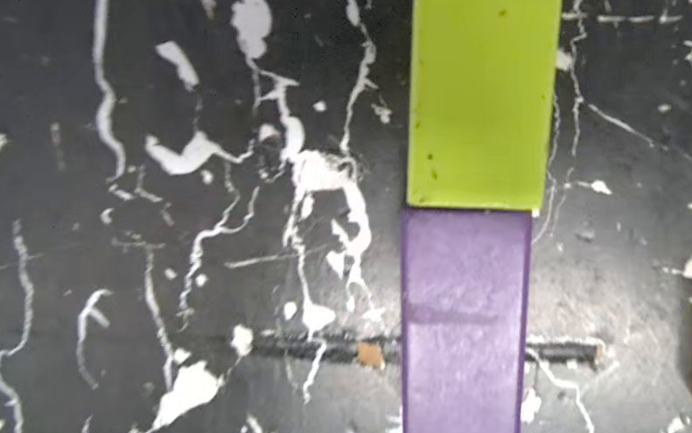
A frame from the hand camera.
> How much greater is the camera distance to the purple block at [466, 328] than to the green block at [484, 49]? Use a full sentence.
The distance from the camera to the purple block at [466, 328] exceeds that to the green block at [484, 49] by 2.2 cm.
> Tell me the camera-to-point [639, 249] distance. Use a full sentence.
Measured from the camera, point [639, 249] is 13.8 cm away.
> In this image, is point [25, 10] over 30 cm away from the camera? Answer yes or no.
No.
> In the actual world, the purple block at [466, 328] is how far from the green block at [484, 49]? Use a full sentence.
The purple block at [466, 328] and the green block at [484, 49] are 6.0 cm apart.
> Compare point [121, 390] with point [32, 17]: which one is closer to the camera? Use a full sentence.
Looking at point [121, 390] and point [32, 17], the camera sits closer to point [32, 17].
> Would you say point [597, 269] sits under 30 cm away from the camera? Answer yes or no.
Yes.
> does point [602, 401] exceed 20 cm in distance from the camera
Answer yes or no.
No.
